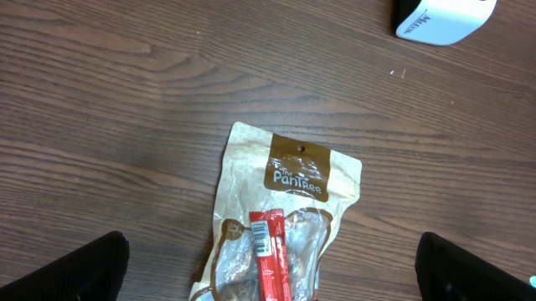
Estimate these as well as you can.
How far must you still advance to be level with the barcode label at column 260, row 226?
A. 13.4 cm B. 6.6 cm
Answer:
A
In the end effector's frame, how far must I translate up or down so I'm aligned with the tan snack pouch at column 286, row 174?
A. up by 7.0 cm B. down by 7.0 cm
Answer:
B
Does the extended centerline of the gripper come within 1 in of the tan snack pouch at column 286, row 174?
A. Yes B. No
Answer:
B
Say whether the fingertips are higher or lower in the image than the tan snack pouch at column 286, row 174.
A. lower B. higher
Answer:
A
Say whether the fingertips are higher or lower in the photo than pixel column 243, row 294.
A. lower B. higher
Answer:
B
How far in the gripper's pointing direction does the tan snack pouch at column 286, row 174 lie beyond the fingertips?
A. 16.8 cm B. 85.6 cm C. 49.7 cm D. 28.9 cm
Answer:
A
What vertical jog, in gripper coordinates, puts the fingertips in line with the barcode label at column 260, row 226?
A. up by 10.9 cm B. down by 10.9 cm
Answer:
B
